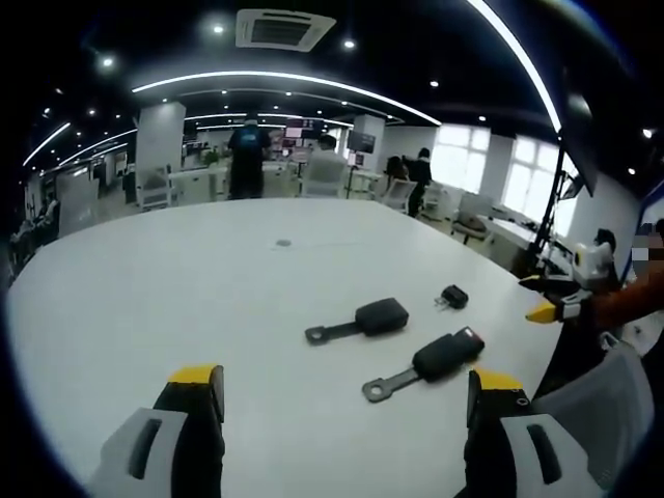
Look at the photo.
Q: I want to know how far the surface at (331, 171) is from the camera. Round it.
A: The surface at (331, 171) sits 2.3 meters from the camera.
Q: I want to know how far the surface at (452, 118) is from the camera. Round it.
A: The surface at (452, 118) sits 3.6 meters from the camera.
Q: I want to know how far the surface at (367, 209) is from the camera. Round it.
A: The surface at (367, 209) sits 1.0 meters from the camera.
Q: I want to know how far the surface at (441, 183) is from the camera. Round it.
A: The surface at (441, 183) sits 4.3 meters from the camera.
